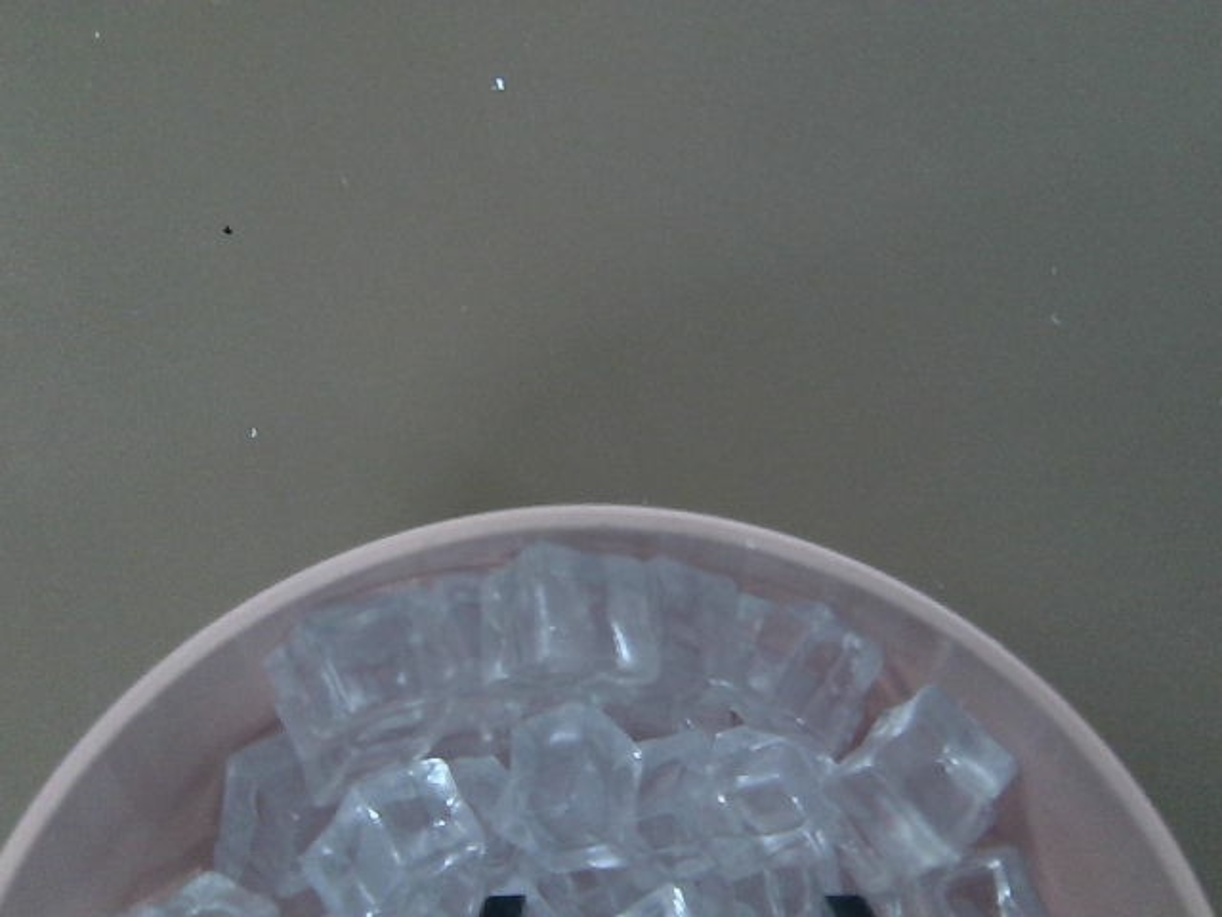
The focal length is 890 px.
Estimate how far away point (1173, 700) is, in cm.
22.7
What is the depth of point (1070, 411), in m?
0.231
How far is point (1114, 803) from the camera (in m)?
0.222
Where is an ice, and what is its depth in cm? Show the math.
Pixel: (919, 788)
Opposite edges: (845, 862), (980, 727)
Size in the image = sqrt((980 - 845)^2 + (862 - 727)^2) = 191 px
Actual size: about 3.3 cm
Depth = focal length * actual size / size in the image = 890 * 3.3 / 191 = 15.4 cm
